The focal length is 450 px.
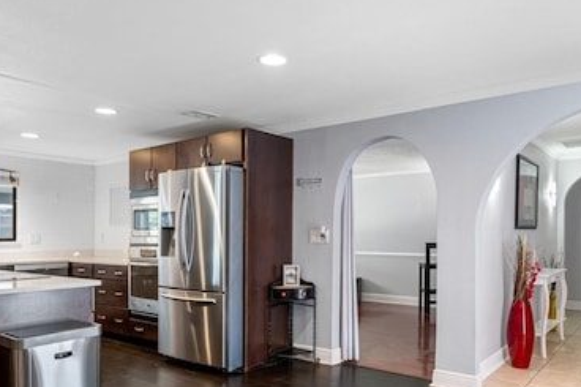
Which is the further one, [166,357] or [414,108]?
[166,357]

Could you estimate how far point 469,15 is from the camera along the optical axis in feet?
7.82

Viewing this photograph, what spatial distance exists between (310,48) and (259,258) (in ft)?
7.30

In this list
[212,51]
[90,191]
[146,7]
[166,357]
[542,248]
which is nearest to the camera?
[146,7]

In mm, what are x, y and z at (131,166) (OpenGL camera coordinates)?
(-1867, 290, -5715)

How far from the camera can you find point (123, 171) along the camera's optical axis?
703 centimetres

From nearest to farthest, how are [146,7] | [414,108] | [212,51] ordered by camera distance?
[146,7], [212,51], [414,108]

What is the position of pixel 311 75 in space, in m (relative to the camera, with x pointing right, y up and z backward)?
(0.17, 0.84, -3.37)

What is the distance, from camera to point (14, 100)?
4.27 m

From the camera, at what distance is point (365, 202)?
8993 millimetres

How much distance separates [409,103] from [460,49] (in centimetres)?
112

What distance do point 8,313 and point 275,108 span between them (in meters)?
2.60

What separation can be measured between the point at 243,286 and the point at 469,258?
82.0 inches

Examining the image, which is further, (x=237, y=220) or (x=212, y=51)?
(x=237, y=220)

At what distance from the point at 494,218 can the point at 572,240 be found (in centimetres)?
398

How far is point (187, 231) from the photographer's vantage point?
176 inches

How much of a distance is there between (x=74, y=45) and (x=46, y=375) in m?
1.99

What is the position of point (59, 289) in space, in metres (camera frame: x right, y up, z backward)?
(-1.54, -0.66, -3.18)

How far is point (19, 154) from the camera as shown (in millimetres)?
6732

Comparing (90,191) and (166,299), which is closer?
(166,299)

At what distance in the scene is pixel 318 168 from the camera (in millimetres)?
4668

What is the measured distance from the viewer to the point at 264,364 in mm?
4403

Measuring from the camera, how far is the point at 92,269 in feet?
19.9
